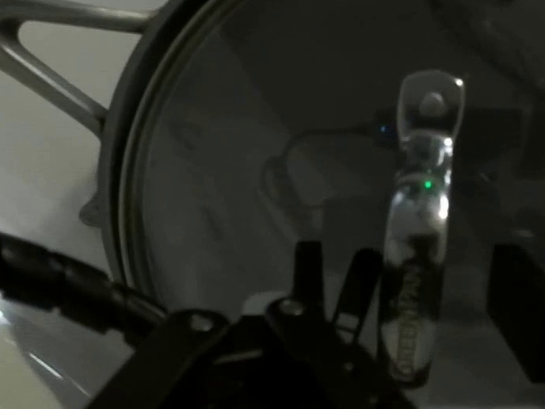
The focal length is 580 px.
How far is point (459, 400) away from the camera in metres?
0.213

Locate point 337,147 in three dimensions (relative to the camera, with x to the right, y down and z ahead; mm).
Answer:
(22, -19, 195)

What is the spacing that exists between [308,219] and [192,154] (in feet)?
0.150

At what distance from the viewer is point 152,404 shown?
94 millimetres

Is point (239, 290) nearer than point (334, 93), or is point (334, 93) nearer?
point (334, 93)

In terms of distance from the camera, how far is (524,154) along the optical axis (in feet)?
0.631

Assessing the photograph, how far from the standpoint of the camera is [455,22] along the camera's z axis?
18.0cm

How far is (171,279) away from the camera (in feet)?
0.711

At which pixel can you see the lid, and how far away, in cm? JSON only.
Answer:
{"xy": [264, 90], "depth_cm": 19.2}

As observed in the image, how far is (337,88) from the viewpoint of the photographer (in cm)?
18.9

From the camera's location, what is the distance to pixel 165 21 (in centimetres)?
18.3

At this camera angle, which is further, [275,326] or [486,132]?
[486,132]

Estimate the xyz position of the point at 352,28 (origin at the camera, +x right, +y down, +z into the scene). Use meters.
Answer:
(0.025, -0.055, 0.183)

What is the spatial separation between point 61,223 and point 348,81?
0.185 meters

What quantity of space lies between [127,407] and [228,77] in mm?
123

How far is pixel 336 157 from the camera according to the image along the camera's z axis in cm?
19.7

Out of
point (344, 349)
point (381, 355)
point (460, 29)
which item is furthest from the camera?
point (460, 29)

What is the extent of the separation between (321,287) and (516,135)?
96 millimetres
